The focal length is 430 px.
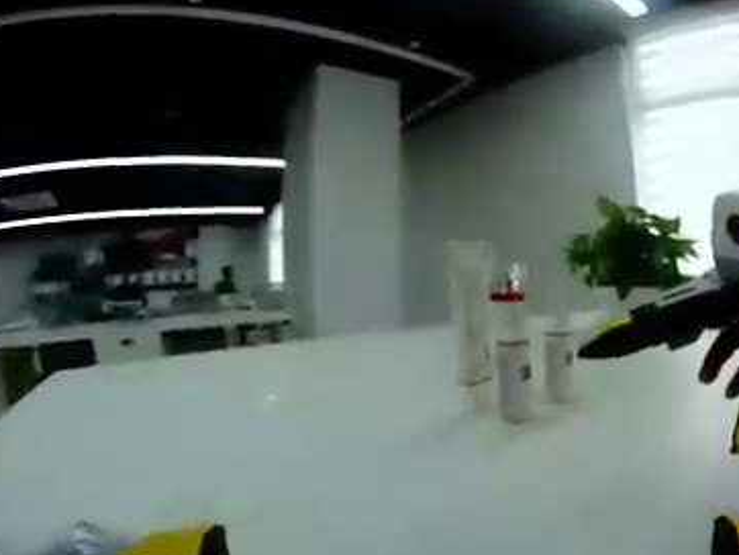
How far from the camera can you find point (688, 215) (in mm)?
1988

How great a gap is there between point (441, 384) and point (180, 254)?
17.024ft

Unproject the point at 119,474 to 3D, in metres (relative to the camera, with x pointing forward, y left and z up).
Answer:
(0.304, 0.230, -0.157)

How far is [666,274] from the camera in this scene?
88.4 cm

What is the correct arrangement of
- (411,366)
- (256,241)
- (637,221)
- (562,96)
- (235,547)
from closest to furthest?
1. (235,547)
2. (411,366)
3. (637,221)
4. (562,96)
5. (256,241)

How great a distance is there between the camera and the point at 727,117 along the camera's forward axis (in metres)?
1.720

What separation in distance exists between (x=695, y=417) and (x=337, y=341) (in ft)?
2.936

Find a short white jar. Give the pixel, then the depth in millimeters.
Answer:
(558, 362), 445 millimeters

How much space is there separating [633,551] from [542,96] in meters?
3.362

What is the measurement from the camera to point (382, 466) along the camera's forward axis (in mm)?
324

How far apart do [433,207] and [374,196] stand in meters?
1.069

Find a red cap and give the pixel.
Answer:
[509,296]

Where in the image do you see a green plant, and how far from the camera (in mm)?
(629, 247), 929 mm

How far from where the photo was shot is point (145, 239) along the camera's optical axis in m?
4.922

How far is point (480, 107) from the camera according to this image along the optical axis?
349.6 cm

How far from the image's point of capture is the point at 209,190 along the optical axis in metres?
5.351

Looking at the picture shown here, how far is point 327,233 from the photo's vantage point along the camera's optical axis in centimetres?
294.9

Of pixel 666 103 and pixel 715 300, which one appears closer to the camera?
pixel 715 300

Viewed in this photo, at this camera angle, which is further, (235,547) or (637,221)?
(637,221)

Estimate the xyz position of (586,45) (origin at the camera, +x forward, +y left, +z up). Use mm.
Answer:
(2542, -1460, 1762)

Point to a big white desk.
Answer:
(403, 488)

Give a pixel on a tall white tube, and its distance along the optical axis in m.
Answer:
[470,311], 0.453 m
